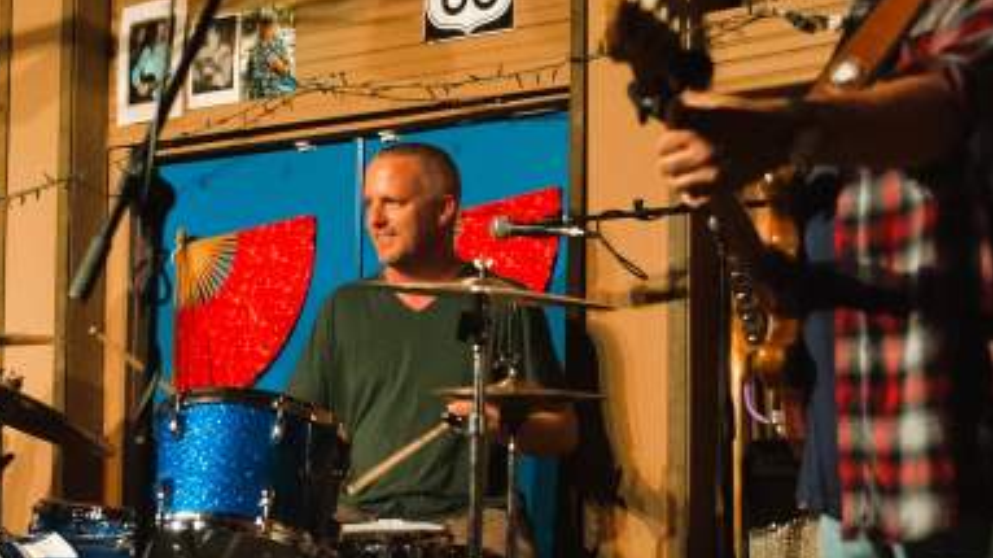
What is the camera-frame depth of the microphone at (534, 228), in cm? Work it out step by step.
Edge pixels: (490, 228), (589, 228)
Physical span parallel to the image plane ≈ 27.2 cm
Apparent span = 589 - 490 = 99 px
Focal length ≈ 1660 px
Depth = focal length × physical span / apparent span = 1660 × 27.2 / 99 = 456.1 cm
